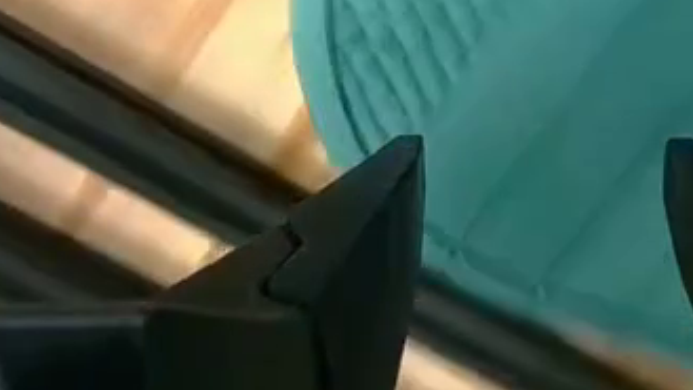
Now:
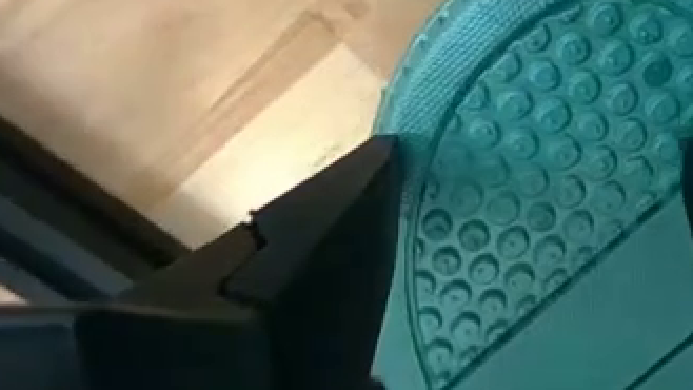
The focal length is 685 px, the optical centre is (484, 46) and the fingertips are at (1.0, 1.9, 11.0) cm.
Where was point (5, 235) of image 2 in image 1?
[71, 119]
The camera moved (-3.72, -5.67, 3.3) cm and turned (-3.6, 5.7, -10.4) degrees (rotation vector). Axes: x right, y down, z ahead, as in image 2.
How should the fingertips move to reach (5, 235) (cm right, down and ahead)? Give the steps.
In image 1: (71, 119)
Lens distortion: small
Without the rotation = (71, 119) rotated by (3.6, -5.7, 10.4) degrees = (-30, -8)
Shift in y = -8 - 235 = -243 px
Pixels from centre = -8 - 46 = -54 px
Depth = (focal length * move down - pixels from centre * move ahead) / shift = (685 * (-5.67) - (-54) * 3.3) / (-243) = (-3883.95 - (-178.2)) / (-243) = -3705.75 / (-243) = 15.2 cm
Right of the camera: about -10.8 cm
Down from the camera: about 4.2 cm
From the fingertips = (right, down, depth) - fingertips = (-10.8, 4.2, 15.2) - (1.0, 1.9, 11.0) = (-11.8, 2.3, 4.2) cm
Between the fingers? no
